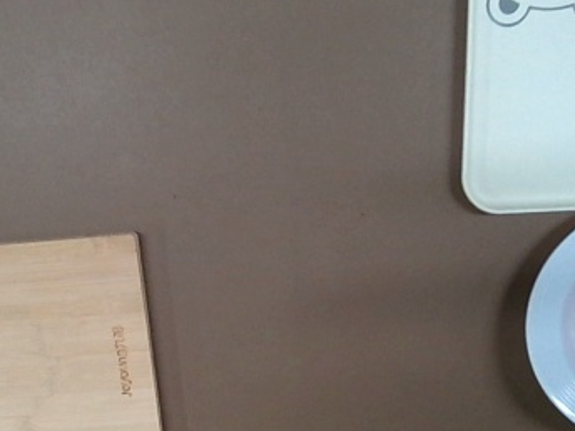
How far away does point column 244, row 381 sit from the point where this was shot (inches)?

About 23.7 inches.

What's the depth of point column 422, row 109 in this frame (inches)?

22.8 inches, roughly.

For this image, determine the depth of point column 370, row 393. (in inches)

The camera is 24.1 inches from point column 370, row 393.

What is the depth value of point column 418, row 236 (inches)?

Close to 23.4 inches.

